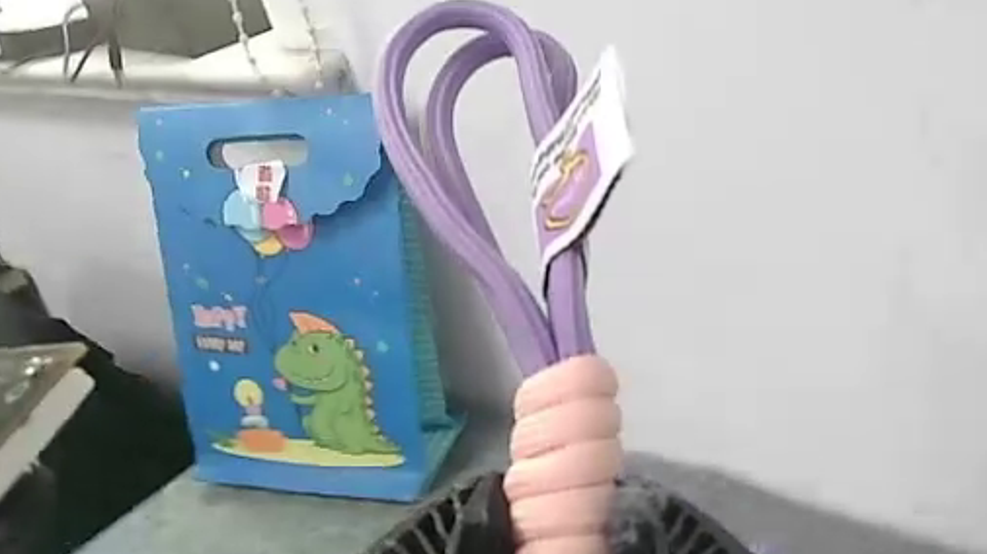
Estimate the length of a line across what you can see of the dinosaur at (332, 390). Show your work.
True span ≈ 10.4 cm
Opposite edges: (296, 312), (362, 454)
Span in the image = √((362 − 296)² + (454 − 312)²) = 157 px
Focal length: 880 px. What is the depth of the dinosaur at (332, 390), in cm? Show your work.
Distance from the camera = focal length × true span ÷ span in the image = 880 × 10.4 ÷ 157 = 58.3 cm
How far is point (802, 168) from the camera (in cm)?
43.5
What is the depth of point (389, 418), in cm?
58.1
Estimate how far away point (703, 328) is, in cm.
52.3
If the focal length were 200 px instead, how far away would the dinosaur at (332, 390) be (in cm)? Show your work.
Distance from the camera = focal length × true span ÷ span in the image = 200 × 10.4 ÷ 157 = 13.2 cm
